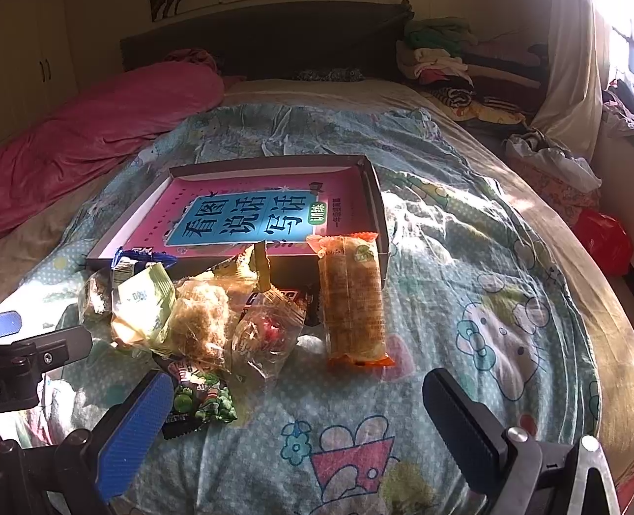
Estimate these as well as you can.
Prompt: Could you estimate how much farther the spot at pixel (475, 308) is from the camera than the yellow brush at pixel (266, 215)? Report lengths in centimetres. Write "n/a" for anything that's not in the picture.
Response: n/a

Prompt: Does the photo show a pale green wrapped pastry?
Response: Yes.

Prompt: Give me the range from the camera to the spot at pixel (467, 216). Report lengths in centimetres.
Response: 33.1

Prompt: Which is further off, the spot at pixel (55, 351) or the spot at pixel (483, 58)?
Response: spot at pixel (483, 58)

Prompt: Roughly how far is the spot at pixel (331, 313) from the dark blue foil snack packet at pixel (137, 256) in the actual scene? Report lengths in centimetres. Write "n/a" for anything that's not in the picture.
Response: 17.3

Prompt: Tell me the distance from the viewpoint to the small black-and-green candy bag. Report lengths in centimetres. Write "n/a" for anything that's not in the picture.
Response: 16.8

